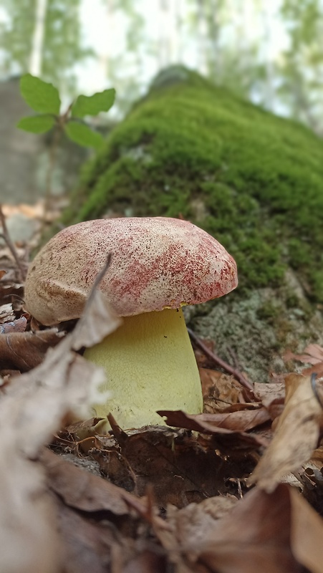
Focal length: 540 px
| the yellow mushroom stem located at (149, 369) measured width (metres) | 0.061 |
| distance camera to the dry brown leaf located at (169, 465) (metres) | 0.239 |
